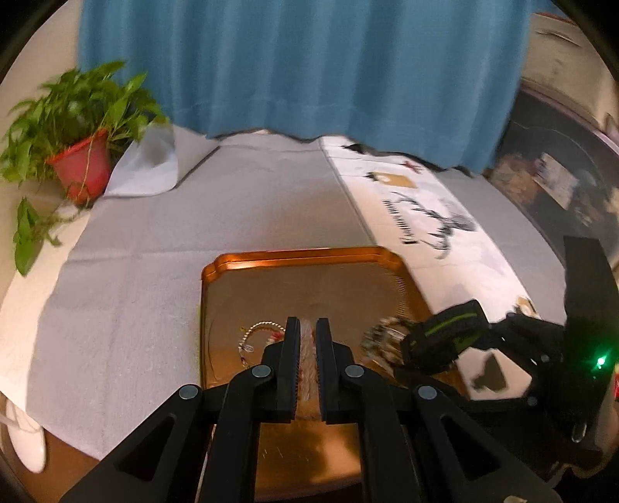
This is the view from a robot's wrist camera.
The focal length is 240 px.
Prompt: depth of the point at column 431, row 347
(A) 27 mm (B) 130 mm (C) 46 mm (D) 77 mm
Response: (B) 130 mm

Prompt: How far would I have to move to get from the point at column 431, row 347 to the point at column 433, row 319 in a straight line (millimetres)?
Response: 19 mm.

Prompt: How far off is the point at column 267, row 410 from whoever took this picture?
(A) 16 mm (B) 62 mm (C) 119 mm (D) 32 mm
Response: (B) 62 mm

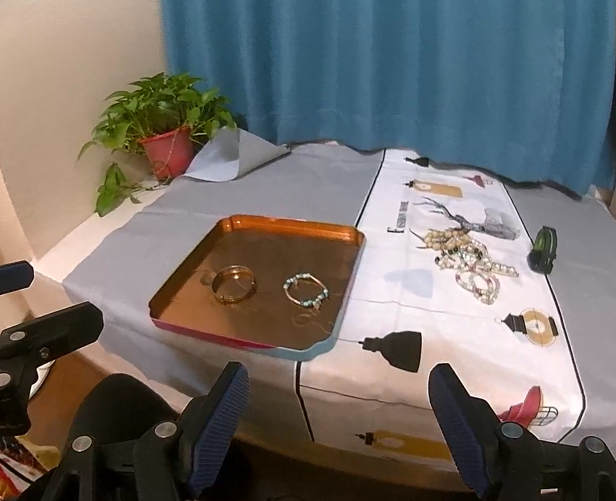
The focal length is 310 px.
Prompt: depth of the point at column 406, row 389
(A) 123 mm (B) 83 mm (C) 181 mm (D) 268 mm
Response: (D) 268 mm

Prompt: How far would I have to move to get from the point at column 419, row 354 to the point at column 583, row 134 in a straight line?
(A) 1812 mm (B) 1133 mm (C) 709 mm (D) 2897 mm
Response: (C) 709 mm

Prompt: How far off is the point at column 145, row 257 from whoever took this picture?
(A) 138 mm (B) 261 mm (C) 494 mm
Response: (C) 494 mm

